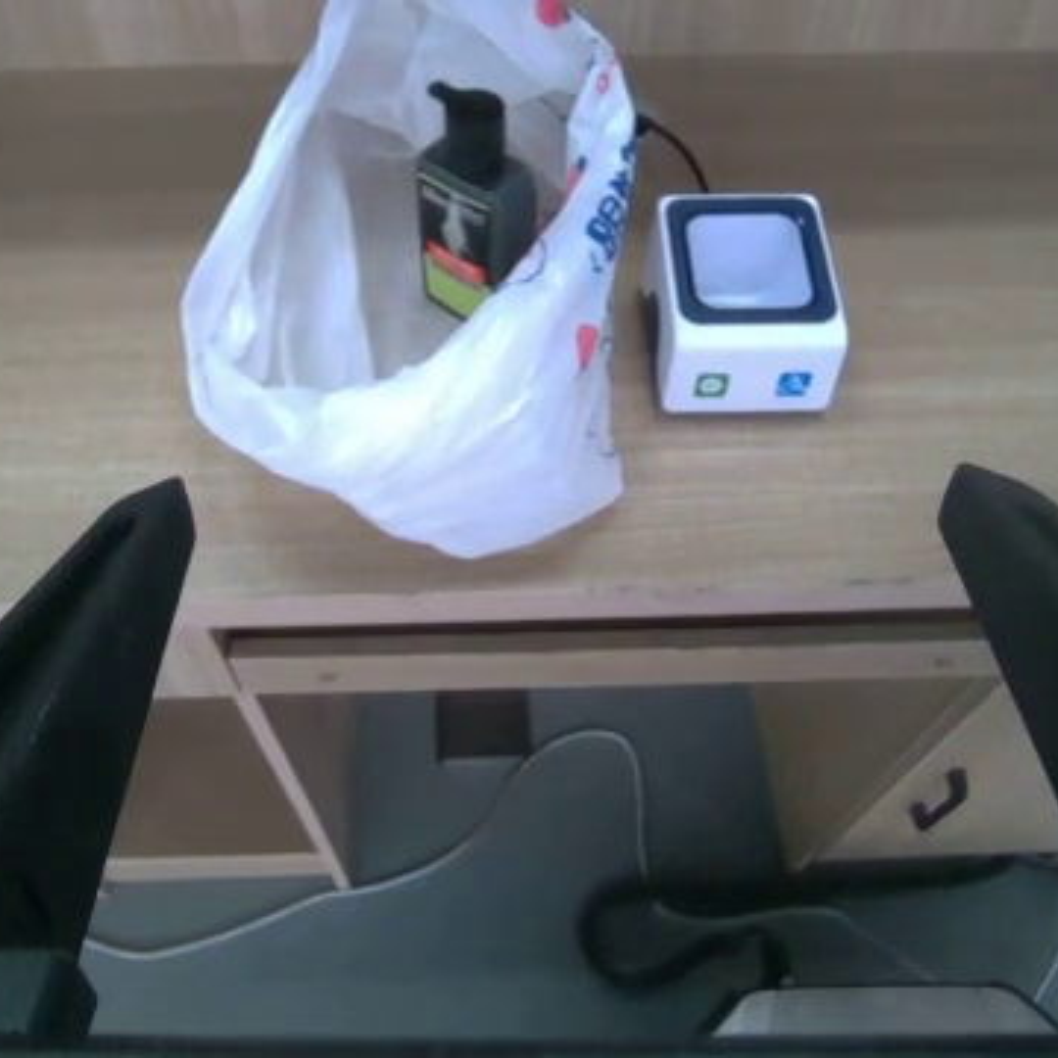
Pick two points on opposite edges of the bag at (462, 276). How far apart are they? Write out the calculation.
Actual span: about 22.3 cm
Opposite edges: (196, 267), (610, 282)
Apparent span = sqrt((610 - 196)^2 + (282 - 267)^2) = 414 px
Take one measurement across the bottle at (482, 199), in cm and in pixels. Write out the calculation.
Actual span: about 6.3 cm
Opposite edges: (418, 199), (533, 199)
Apparent span = 533 - 418 = 115 px
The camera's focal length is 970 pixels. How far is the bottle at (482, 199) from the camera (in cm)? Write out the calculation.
Depth = focal length * actual span / apparent span = 970 * 6.3 / 115 = 53.1 cm
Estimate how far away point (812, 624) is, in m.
0.554
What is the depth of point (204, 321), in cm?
51.3
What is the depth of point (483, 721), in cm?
120.2
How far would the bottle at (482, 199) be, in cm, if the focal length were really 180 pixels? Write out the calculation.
Depth = focal length * actual span / apparent span = 180 * 6.3 / 115 = 9.9 cm
